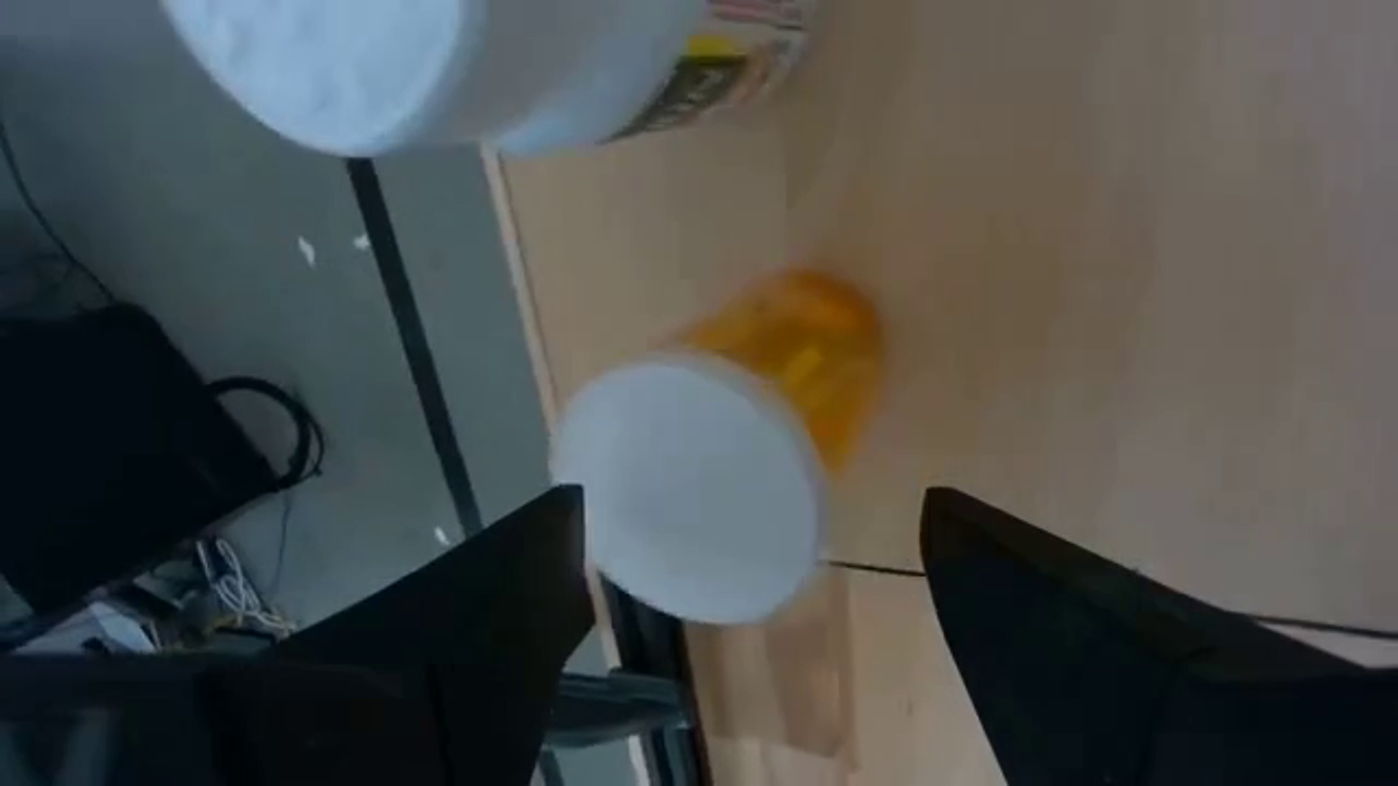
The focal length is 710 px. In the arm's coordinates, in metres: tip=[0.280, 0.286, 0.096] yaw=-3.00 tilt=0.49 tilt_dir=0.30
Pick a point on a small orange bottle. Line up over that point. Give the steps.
Small orange bottle: pixel (732, 446)
Spot straight below the gripper: (769, 523)
Gap right in the image ~ -0.002 m
Gap up in the image ~ 0.016 m
Image right, in the arm's axes = (cos(yaw), sin(yaw)) = (cos(-3.00), sin(-3.00)) = (-0.990, -0.141)
Image up, in the arm's axes = (-sin(yaw), cos(yaw)) = (0.141, -0.990)
Move = gap right * image right + gap up * image up = -0.002 * (-0.990, -0.141) + 0.016 * (0.141, -0.990) = (0.004, -0.016) m
Target = tip + move = (0.280, 0.286) + (0.004, -0.016) = (0.284, 0.270) m
Length of the move = sqrt(0.004**2 + (-0.016)**2) = 0.016 m
Already lined up (within 0.02 m)? 0.016 < 0.02, so yes
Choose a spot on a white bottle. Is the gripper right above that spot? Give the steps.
White bottle: pixel (470, 55)
Spot straight below the gripper: (769, 523)
Gap right in the image ~ -0.019 m
Gap up in the image ~ 0.064 m
Image right, in the arm's axes = (cos(yaw), sin(yaw)) = (cos(-3.00), sin(-3.00)) = (-0.990, -0.141)
Image up, in the arm's axes = (-sin(yaw), cos(yaw)) = (0.141, -0.990)
Move = gap right * image right + gap up * image up = -0.019 * (-0.990, -0.141) + 0.064 * (0.141, -0.990) = (0.028, -0.061) m
Target = tip + move = (0.280, 0.286) + (0.028, -0.061) = (0.308, 0.225) m
Length of the move = sqrt(0.028**2 + (-0.061)**2) = 0.067 m
Lined up (within 0.02 m)? 0.067 >= 0.02, so no
